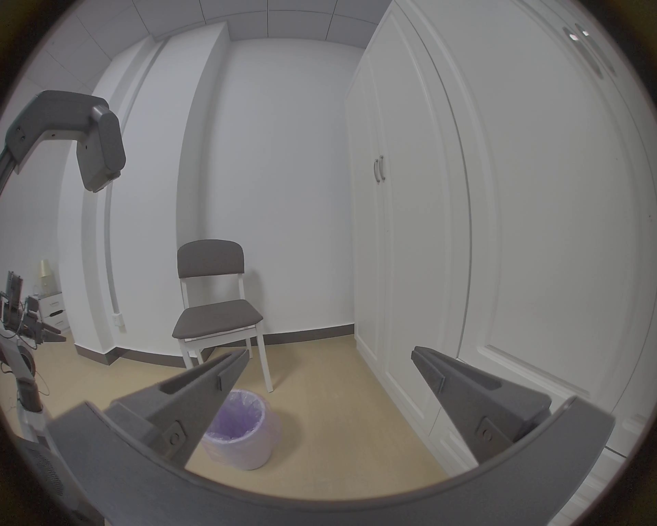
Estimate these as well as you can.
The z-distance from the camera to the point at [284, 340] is 127.1 centimeters.
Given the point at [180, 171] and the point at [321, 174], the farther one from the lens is the point at [321, 174].
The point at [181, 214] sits 84.4 centimeters from the camera.
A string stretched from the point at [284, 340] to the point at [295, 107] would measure 182.4 centimeters.
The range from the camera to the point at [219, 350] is 107.7 centimeters.
